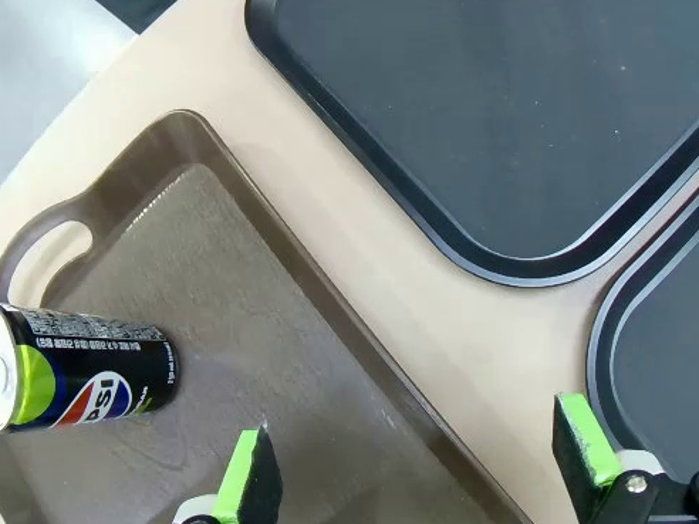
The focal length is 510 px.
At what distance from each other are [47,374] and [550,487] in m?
0.226

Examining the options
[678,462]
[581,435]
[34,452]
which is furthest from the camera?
[34,452]

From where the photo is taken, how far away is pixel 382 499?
232 mm

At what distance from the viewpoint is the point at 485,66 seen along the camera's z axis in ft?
0.818

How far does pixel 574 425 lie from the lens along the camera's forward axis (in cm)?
11.2

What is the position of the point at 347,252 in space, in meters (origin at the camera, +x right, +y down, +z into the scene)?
(-0.001, -0.005, 0.255)

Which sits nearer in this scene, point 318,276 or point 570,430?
point 570,430

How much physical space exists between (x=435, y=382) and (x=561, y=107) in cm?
15.2

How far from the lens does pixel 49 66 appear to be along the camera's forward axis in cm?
102.0

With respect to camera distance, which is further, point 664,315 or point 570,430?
point 664,315

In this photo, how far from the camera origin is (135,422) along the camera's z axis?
0.880 feet

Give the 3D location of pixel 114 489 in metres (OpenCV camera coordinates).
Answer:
(-0.144, 0.135, 0.267)

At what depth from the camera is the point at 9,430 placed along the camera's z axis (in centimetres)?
15.7

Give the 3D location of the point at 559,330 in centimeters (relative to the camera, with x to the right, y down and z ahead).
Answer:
(9.9, 3.2, 22.7)

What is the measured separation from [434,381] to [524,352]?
4.5cm

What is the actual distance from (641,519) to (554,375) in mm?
158

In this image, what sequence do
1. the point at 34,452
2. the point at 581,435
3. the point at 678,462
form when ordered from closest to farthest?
the point at 581,435 < the point at 678,462 < the point at 34,452

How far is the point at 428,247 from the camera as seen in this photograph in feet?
0.809

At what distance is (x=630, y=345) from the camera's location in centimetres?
21.6

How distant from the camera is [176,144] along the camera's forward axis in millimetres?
275

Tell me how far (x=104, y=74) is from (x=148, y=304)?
16.7 centimetres

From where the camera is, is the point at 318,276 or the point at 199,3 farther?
the point at 199,3

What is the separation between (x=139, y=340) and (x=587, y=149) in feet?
0.784
